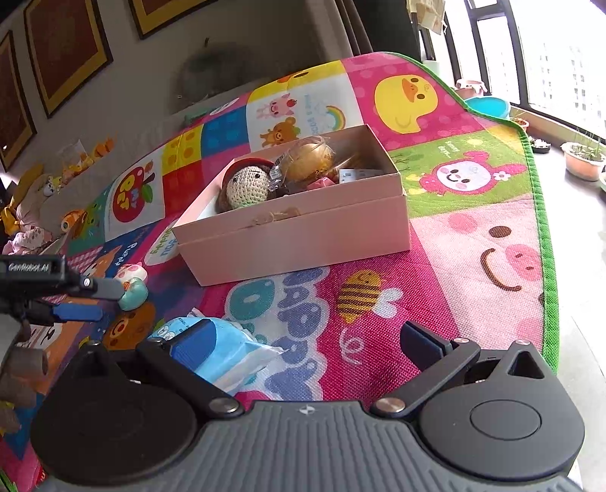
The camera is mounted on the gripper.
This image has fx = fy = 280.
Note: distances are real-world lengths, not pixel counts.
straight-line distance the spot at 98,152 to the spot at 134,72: 20 inches
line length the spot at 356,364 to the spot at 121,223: 24 inches
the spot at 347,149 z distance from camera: 14 inches
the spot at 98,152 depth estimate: 48 inches
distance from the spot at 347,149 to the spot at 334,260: 8 inches
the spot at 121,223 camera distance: 21 inches
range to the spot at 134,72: 42 inches
